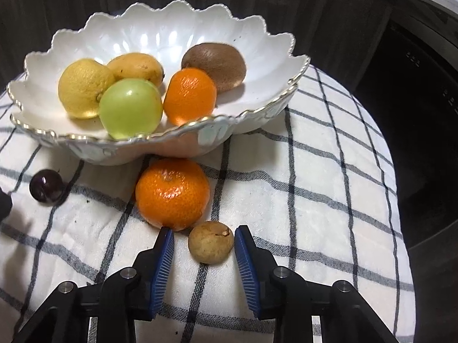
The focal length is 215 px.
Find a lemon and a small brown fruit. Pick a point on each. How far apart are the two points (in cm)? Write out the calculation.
Lemon: at (83, 87), depth ~ 13.9 cm
Small brown fruit: at (209, 242), depth ~ 11.4 cm
Difference across the image ~ 14.4 cm
Depth difference = 13.9 - 11.4 = 2.5 cm
Total distance = sqrt(difference across the image**2 + depth difference**2) = sqrt(14.4**2 + 2.5**2) = 14.6 cm
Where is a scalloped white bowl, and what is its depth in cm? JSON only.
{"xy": [165, 23], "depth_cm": 25.0}
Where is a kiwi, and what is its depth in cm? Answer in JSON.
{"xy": [216, 61], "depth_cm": 16.9}
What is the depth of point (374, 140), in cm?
21.2
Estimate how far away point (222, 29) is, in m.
0.24
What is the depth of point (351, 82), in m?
0.62
